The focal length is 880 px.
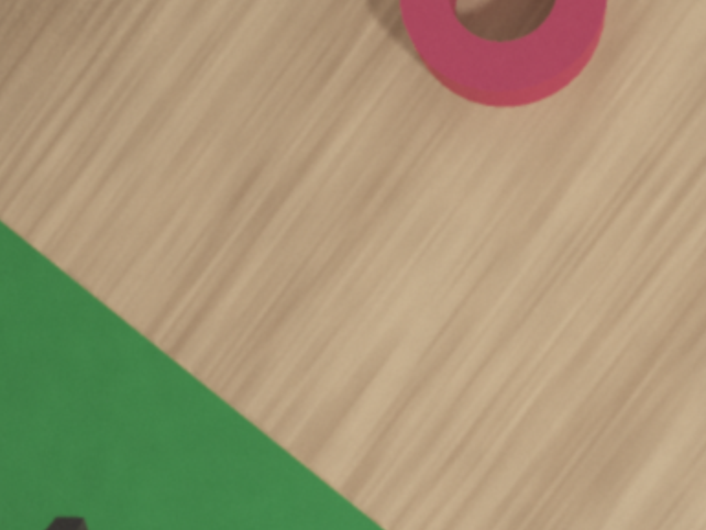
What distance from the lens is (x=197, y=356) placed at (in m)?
0.29

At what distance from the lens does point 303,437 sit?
0.909ft

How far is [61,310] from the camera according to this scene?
1.34 meters

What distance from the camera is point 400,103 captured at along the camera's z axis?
27.7cm

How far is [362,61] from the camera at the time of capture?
0.28 meters

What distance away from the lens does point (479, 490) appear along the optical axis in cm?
26.3
